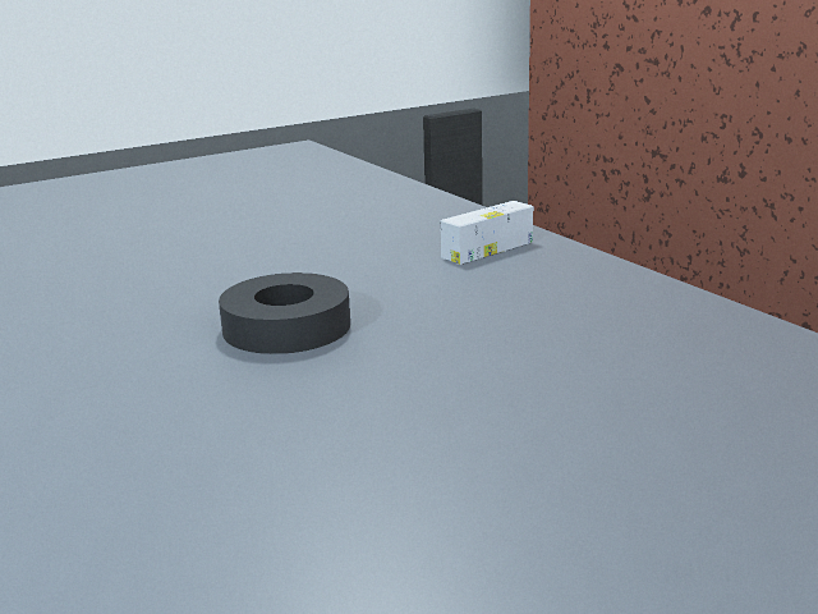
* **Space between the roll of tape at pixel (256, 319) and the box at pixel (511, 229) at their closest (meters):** 0.100 m
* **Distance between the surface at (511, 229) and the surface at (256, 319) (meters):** 0.210 m
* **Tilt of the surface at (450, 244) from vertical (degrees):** 0 degrees
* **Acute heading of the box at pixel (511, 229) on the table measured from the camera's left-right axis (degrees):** 38 degrees
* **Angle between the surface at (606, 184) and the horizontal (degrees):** 90 degrees
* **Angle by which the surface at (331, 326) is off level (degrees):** 90 degrees
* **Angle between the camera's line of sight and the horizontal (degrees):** 22 degrees
